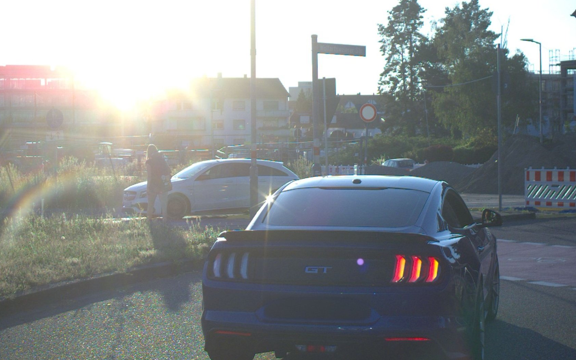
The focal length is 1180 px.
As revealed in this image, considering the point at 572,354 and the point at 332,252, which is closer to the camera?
the point at 332,252

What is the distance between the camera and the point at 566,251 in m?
19.6

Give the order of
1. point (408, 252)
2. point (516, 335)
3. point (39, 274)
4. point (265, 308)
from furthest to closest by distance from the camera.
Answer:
point (39, 274)
point (516, 335)
point (408, 252)
point (265, 308)

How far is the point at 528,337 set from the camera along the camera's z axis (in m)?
10.5

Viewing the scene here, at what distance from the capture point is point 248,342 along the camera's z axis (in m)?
7.18

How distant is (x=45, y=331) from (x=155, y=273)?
12.3 ft

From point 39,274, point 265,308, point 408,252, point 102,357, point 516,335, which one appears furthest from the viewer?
point 39,274

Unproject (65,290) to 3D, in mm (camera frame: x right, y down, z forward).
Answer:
(-2353, 1160, 12422)

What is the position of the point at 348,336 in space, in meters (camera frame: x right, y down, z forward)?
(0.37, 0.95, 7.17)

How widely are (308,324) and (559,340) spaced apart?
13.2 ft

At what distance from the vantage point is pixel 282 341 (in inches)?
282

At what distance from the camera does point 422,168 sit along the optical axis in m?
72.3

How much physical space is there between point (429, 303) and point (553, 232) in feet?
56.4

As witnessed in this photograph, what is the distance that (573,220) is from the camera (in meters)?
26.4

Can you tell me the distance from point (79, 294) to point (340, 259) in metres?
5.87

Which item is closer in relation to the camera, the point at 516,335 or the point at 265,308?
the point at 265,308

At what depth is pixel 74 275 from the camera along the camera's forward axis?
13.7 metres

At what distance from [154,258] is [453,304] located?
9.27 metres

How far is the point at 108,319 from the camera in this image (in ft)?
37.6

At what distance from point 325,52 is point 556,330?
10.9 metres

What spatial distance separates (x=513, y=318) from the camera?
11.7 m

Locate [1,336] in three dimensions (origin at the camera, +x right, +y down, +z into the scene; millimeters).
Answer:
(-2541, 1380, 10431)
